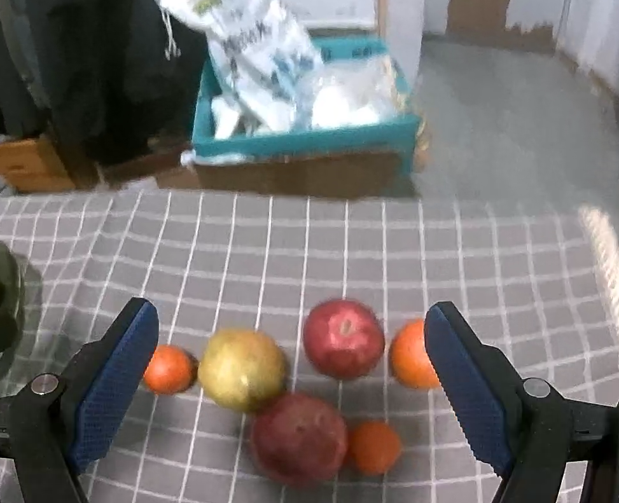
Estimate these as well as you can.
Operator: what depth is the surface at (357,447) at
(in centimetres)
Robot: 27.3 centimetres
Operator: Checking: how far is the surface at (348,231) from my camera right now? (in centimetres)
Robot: 41.4 centimetres
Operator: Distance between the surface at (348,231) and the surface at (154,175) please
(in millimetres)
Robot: 583 millimetres
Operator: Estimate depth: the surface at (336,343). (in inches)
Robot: 12.1 inches
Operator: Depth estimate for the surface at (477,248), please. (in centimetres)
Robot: 39.4 centimetres
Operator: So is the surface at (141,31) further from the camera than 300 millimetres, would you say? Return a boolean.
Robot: True
